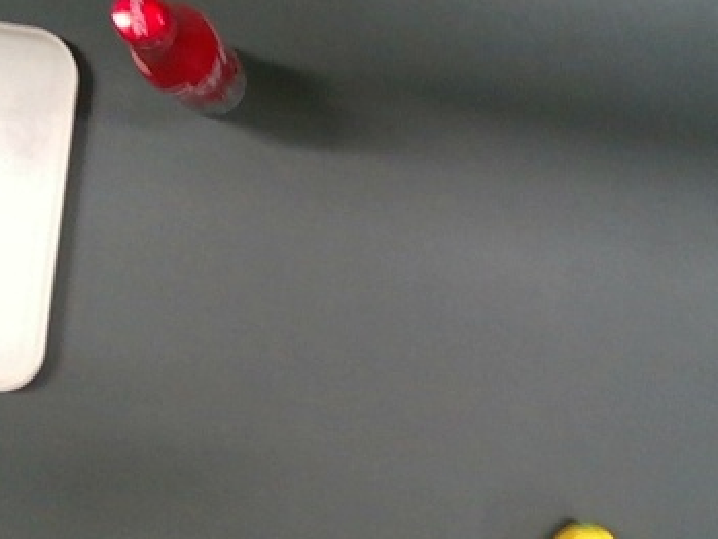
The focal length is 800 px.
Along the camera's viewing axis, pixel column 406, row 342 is 589 mm out.
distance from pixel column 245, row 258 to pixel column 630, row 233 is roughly 283 mm
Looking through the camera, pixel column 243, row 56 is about 574 mm away.
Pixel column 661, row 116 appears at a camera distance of 582 mm.
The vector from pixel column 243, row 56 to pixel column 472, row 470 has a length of 349 mm.
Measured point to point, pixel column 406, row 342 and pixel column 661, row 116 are 248 mm apart.
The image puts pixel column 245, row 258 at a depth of 583 mm.
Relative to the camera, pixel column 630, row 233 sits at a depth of 587 mm.
